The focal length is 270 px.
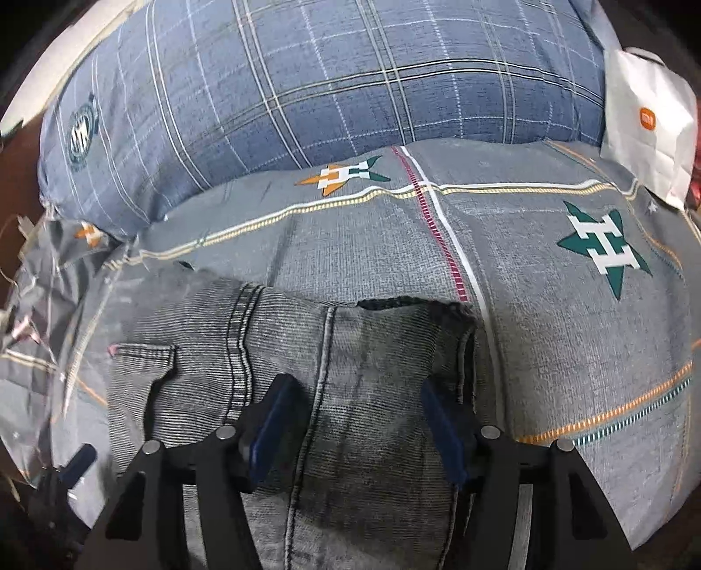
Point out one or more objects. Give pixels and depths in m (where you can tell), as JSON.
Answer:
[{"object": "green star", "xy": [605, 246]}, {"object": "pants", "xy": [359, 377], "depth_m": 0.108}, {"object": "white paper bag", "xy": [653, 123]}]

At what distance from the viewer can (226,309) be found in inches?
5.04

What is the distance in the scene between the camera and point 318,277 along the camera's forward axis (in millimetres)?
185

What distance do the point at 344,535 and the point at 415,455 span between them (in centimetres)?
4.6

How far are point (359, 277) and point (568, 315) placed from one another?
0.144 meters

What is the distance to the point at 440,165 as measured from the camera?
243 mm

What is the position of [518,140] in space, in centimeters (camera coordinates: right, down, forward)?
(24.0, -24.3, 28.3)

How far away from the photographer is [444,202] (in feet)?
0.663

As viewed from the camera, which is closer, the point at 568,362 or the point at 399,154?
the point at 568,362

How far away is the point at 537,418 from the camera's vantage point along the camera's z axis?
11.2 centimetres

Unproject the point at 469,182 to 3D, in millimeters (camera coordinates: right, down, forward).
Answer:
(107, -115, 215)

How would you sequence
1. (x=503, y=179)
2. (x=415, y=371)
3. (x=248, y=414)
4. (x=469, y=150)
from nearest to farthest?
(x=248, y=414), (x=415, y=371), (x=503, y=179), (x=469, y=150)

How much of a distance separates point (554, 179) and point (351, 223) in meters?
0.220

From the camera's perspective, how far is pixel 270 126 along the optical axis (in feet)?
0.940

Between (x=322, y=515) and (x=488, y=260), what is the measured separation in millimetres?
175

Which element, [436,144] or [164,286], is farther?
[436,144]

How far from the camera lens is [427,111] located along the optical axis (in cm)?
27.3
